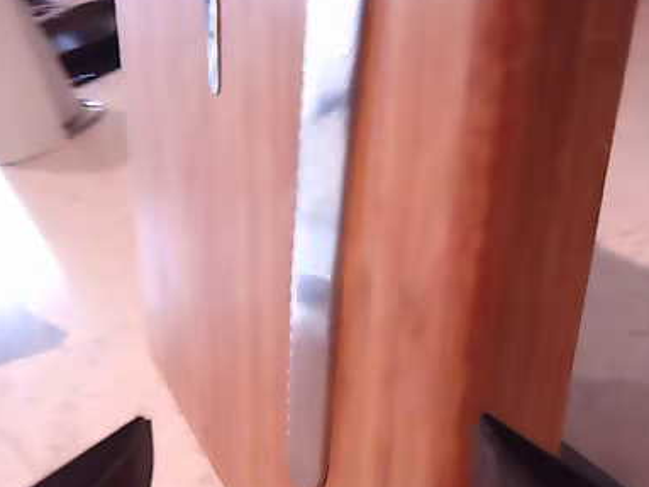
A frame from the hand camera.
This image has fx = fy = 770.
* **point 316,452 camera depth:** 23 centimetres
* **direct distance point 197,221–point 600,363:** 19 centimetres
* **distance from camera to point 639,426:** 31 centimetres
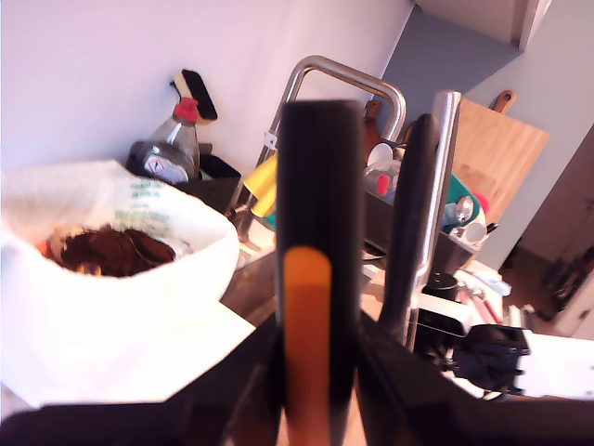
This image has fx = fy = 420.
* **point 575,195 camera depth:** 390 centimetres
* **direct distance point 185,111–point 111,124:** 9 centimetres
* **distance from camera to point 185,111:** 52 centimetres
